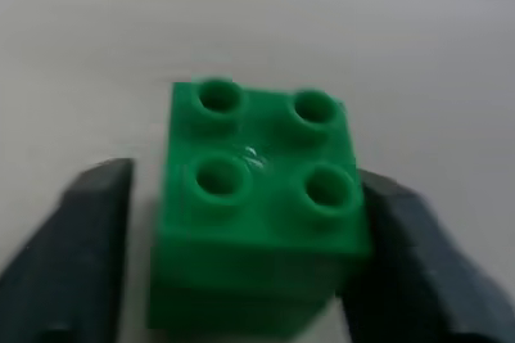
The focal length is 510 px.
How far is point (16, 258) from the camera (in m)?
0.068
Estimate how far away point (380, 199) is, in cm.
8.0
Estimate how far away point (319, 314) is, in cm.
8.9
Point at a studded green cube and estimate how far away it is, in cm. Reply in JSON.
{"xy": [256, 222], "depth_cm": 7.6}
